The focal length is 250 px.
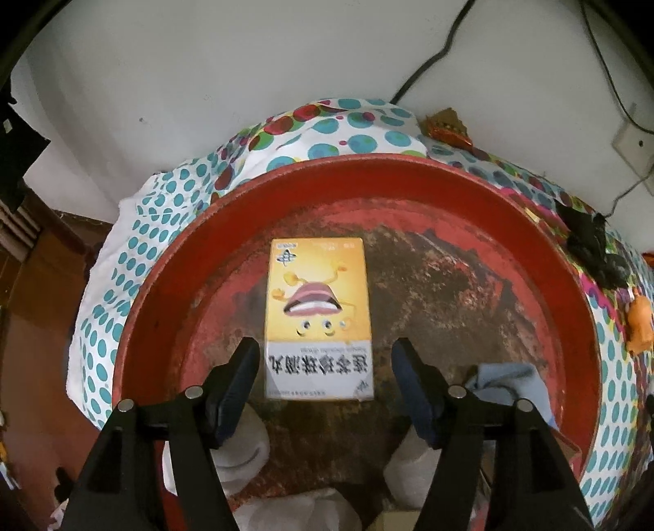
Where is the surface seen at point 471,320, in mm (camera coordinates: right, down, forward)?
(98, 29, 148)

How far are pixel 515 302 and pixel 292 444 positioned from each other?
0.18 m

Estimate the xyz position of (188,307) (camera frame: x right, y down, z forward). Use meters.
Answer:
(-0.090, 0.020, 0.147)

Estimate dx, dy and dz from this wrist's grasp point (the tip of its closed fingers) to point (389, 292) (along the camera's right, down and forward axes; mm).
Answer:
(41, -25, 26)

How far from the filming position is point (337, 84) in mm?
226

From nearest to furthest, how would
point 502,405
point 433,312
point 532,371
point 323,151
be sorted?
1. point 502,405
2. point 532,371
3. point 433,312
4. point 323,151

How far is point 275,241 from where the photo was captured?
0.448 ft

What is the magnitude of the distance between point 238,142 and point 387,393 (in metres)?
0.35

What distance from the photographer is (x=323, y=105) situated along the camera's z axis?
0.21 metres

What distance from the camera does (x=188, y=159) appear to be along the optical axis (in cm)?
39.0

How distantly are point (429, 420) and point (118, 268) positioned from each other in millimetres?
481

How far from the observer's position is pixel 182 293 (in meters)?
0.14

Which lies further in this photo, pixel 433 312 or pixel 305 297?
pixel 433 312

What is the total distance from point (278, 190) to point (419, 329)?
0.416ft

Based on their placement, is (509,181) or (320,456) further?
(509,181)

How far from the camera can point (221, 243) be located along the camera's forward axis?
0.15 m

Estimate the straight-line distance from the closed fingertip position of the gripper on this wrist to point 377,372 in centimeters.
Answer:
3.6

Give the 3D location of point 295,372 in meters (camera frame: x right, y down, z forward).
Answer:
(-0.014, 0.042, 0.107)

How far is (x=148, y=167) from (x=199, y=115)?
25.2 cm

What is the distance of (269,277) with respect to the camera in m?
0.13

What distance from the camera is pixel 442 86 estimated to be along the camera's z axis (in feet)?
0.62

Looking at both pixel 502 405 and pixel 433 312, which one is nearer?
pixel 502 405

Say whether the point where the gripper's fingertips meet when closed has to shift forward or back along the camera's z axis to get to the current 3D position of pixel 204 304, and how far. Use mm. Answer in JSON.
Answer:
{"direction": "forward", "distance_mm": 21}

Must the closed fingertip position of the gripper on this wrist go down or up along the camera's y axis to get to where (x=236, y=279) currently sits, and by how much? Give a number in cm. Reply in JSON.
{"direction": "up", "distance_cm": 3.4}

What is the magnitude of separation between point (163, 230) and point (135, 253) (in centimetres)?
6.9

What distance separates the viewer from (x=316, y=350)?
11.1 centimetres

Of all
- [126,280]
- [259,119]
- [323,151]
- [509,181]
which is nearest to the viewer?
[323,151]
